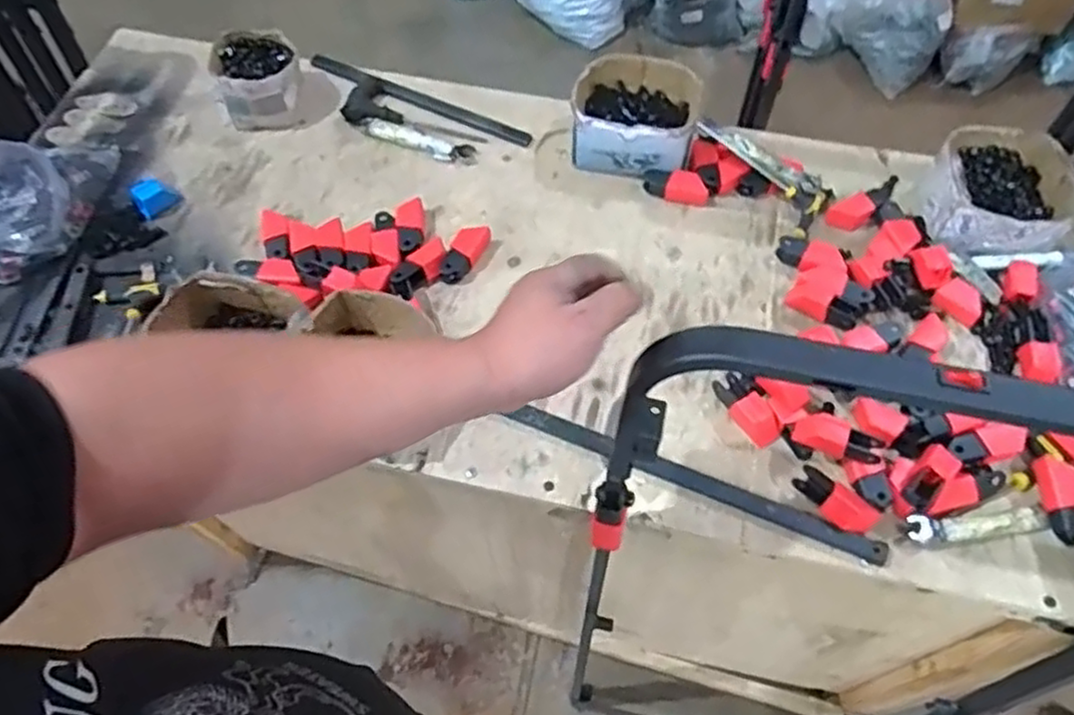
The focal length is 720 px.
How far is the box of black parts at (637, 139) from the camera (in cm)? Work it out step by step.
Edge pixels: (572, 115), (701, 115)
Physical span ≈ 17.4 cm
Apparent span = 701 − 572 = 129 px
Distance = focal length × physical span ÷ apparent span = 720 × 17.4 ÷ 129 = 97.1 cm
